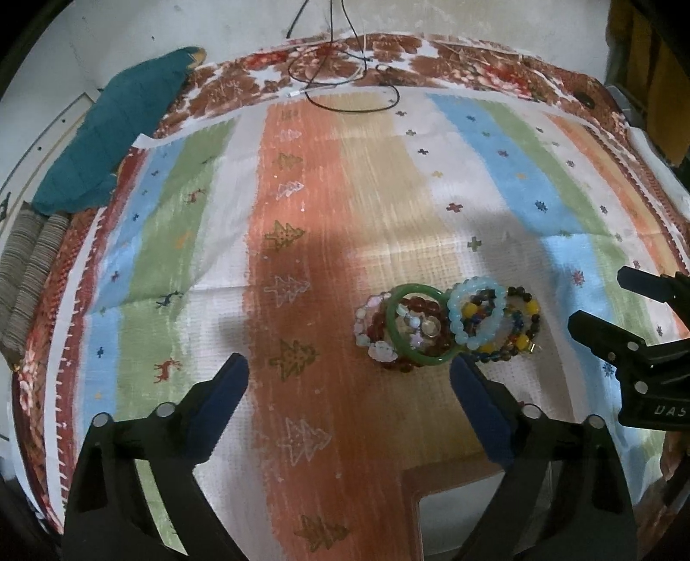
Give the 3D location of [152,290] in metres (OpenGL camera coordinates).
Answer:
(-0.237, -0.007, -0.256)

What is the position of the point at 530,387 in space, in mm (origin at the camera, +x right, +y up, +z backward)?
(170, -97, -193)

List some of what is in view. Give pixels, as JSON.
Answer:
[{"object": "striped pillow", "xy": [31, 269]}, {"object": "green bangle", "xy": [392, 329]}, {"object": "black cable", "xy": [352, 111]}, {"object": "teal cushion", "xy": [108, 138]}, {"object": "light blue bead bracelet", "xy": [477, 341]}, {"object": "floral bedsheet", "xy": [431, 48]}]

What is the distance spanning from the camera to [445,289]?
0.244m

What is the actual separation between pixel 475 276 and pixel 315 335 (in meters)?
0.165

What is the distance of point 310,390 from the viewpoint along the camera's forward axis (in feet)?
0.659

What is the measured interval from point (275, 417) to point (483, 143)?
1.550 feet

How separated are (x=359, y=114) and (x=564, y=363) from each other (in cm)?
46.7

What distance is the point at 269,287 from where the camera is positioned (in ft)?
0.815

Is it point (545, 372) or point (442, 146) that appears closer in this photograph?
point (545, 372)

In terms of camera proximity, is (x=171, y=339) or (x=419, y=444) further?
(x=171, y=339)

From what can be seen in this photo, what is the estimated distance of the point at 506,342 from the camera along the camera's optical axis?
21.2cm

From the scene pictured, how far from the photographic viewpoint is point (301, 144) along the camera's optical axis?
1.171ft

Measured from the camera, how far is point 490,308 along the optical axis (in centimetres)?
22.8

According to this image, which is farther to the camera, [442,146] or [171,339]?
[442,146]

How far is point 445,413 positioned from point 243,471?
0.574 ft

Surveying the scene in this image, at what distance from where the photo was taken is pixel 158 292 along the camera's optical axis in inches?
10.00

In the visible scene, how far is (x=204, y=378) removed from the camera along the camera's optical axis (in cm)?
20.8
